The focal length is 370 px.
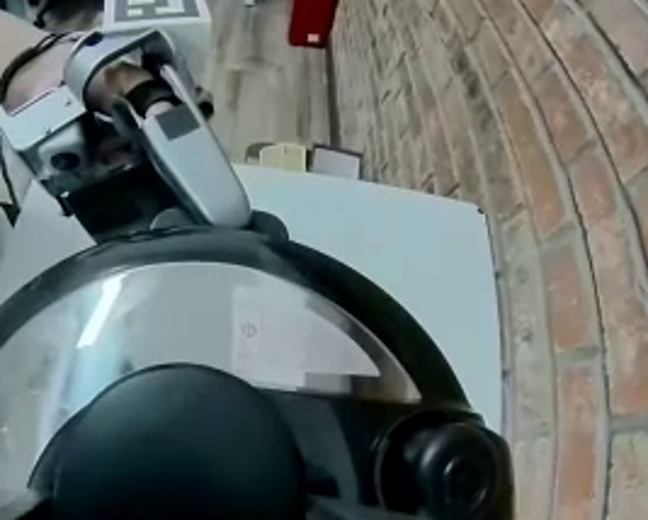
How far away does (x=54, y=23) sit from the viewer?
1.687m

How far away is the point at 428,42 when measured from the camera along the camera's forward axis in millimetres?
733

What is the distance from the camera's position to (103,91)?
0.569 ft

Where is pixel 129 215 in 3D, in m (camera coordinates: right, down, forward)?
(-0.114, -0.031, 0.203)

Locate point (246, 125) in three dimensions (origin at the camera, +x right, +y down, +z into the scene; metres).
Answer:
(-0.292, -0.564, 1.508)

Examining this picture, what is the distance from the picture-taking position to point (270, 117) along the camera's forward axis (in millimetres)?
1550

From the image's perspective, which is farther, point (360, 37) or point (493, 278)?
point (360, 37)

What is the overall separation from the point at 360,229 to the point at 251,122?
4.051 ft

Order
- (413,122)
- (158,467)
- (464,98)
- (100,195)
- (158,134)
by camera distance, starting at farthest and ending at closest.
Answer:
(413,122) → (464,98) → (100,195) → (158,134) → (158,467)

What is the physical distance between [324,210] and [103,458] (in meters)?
0.400

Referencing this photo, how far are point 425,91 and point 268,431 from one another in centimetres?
77.9

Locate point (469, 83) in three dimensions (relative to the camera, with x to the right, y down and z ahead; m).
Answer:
(0.235, -0.267, 0.586)

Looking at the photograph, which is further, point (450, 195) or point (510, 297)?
point (450, 195)

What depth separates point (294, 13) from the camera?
1678 millimetres

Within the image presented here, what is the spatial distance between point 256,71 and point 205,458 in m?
1.870

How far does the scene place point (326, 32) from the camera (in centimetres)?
174.8

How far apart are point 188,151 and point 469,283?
1.248ft

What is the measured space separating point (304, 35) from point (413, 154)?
4.453 ft

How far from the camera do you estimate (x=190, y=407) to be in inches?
3.45

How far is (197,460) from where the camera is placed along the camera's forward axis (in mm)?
83

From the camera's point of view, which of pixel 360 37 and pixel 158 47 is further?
pixel 360 37

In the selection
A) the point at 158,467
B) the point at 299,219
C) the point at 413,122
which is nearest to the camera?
the point at 158,467

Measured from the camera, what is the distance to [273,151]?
93.7cm
